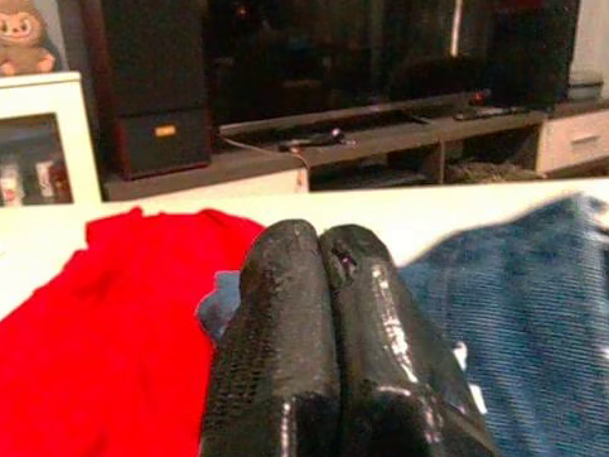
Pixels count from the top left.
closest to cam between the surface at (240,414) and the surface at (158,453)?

surface at (240,414)

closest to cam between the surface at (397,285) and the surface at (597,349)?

surface at (397,285)

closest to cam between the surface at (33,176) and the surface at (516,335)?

surface at (516,335)

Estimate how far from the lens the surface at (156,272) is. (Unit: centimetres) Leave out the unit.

42.7

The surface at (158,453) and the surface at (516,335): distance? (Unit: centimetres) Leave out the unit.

19.6

